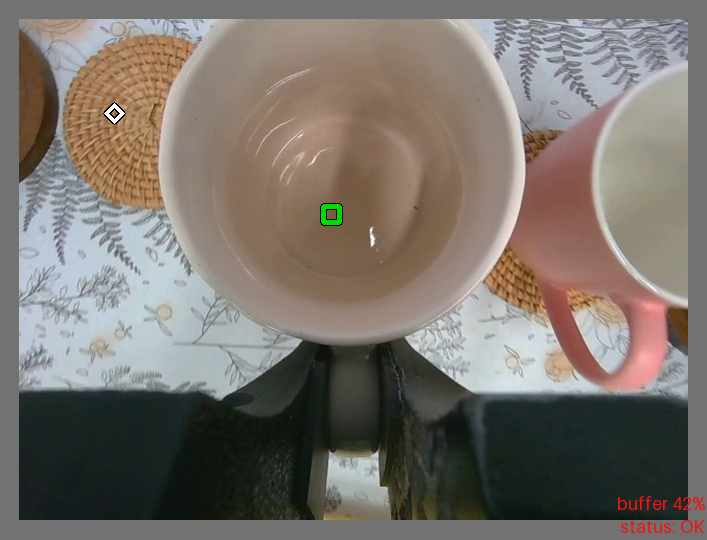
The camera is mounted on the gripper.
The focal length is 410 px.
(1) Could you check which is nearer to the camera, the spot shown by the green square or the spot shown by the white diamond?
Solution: spot shown by the green square
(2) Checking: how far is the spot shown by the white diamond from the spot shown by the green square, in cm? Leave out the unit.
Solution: 15.8
